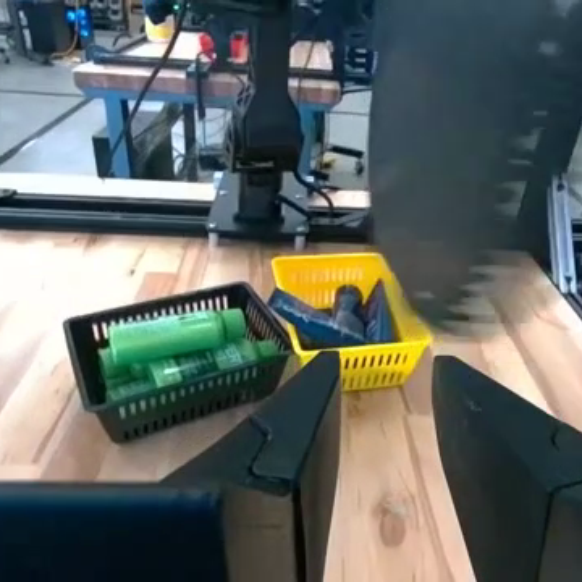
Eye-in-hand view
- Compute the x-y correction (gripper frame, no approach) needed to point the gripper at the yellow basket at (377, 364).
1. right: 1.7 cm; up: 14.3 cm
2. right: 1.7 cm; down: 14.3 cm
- 2
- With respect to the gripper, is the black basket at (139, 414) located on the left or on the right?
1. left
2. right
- 1
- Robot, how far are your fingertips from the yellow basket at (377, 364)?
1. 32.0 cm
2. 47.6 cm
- 1
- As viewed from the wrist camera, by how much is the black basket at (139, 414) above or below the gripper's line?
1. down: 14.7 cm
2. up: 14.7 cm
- 1
